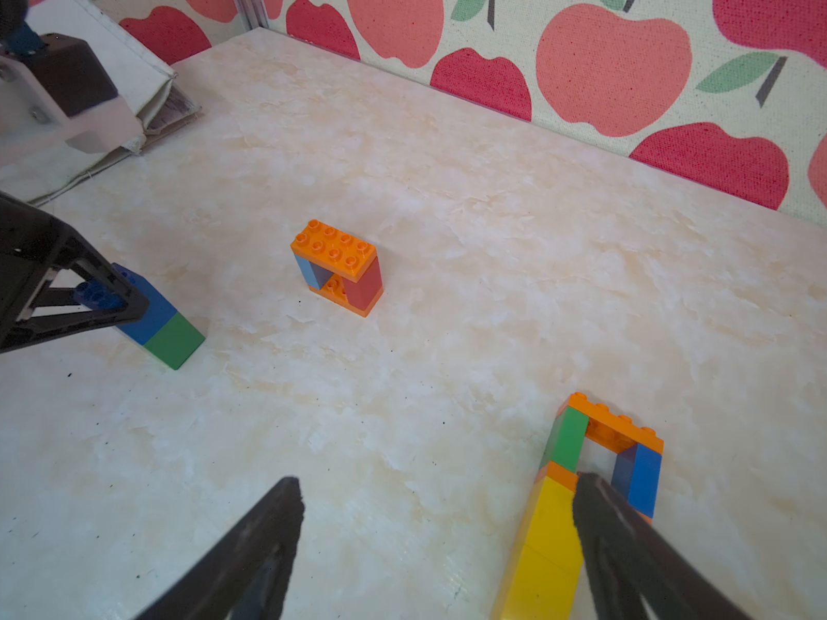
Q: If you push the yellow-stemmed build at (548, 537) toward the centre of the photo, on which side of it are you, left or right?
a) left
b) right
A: b
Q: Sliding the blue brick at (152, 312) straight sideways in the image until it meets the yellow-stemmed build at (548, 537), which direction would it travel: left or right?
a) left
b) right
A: b
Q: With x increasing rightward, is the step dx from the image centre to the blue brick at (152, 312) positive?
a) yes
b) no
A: b
